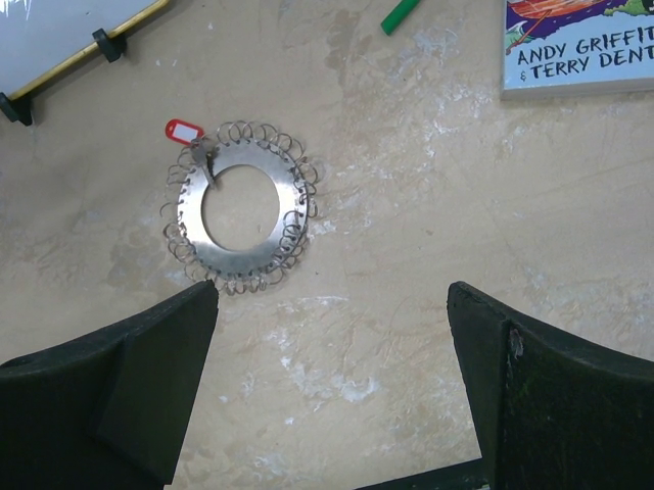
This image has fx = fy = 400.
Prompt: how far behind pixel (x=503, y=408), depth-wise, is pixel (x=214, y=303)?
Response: 2.0 inches

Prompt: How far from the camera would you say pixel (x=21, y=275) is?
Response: 18.6 inches

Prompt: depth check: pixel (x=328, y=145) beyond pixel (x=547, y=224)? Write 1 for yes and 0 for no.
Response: 1

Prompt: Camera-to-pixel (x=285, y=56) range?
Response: 15.4 inches

